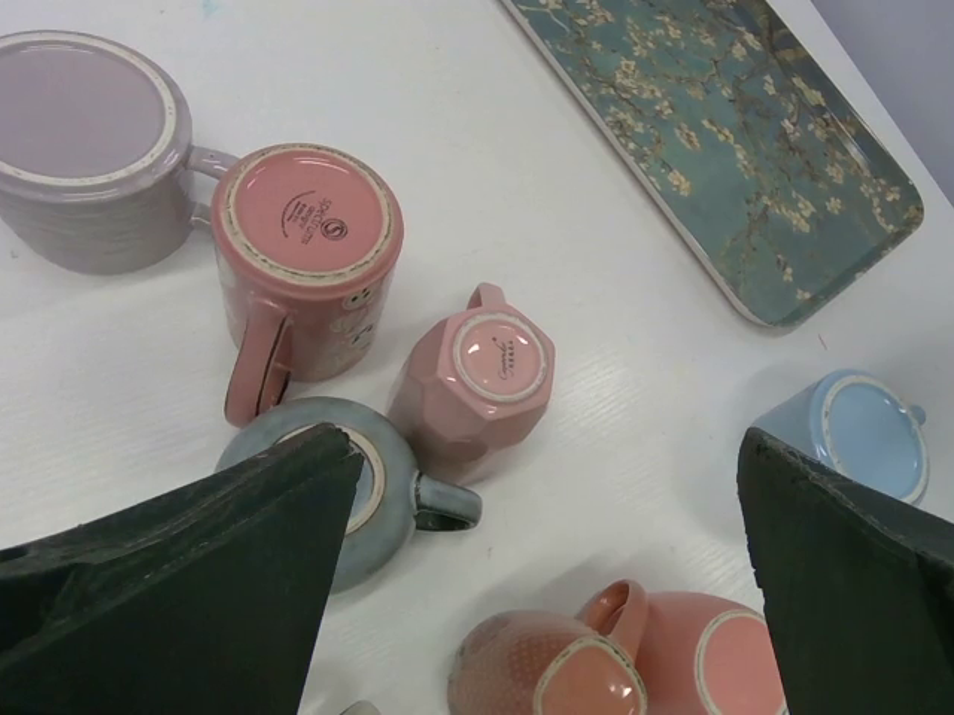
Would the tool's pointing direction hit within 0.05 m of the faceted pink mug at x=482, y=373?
no
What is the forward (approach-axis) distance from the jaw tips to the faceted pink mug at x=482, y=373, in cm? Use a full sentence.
Counting only the direction the gripper points, the faceted pink mug at x=482, y=373 is ahead of the jaw tips by 11.1 cm.
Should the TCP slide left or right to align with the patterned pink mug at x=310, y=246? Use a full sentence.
The patterned pink mug at x=310, y=246 is positioned to the gripper's left.
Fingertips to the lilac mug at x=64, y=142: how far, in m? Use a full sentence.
The lilac mug at x=64, y=142 sits 0.301 m from the gripper's fingertips.
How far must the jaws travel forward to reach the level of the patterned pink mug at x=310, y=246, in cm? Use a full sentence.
In the gripper's forward direction, the gap from the tips to the patterned pink mug at x=310, y=246 measures 14.7 cm.
